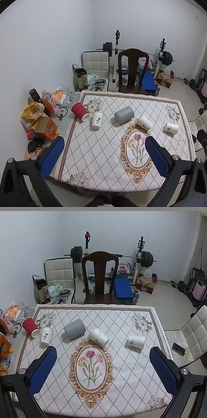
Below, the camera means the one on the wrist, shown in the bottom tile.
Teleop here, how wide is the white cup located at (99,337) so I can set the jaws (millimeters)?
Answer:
Somewhere near 65mm.
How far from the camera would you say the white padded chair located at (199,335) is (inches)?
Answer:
Estimated at 31.6in.
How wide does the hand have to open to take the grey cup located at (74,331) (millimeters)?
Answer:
About 108mm, judging by the image.
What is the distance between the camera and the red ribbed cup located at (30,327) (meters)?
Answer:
Estimated at 0.580m.
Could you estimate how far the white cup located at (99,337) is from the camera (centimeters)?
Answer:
Somewhere near 58.0cm.
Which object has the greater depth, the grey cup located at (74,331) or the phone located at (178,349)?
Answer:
It would be the phone.
